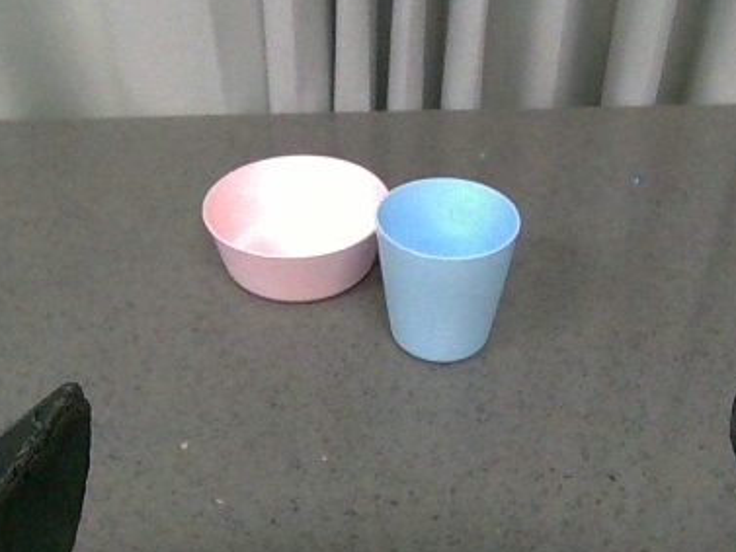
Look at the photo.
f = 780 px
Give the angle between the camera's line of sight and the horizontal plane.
37 degrees
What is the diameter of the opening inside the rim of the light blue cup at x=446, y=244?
2.8 inches
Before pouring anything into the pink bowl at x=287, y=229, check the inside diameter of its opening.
4.5 inches
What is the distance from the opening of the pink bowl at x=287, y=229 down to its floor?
1.6 inches
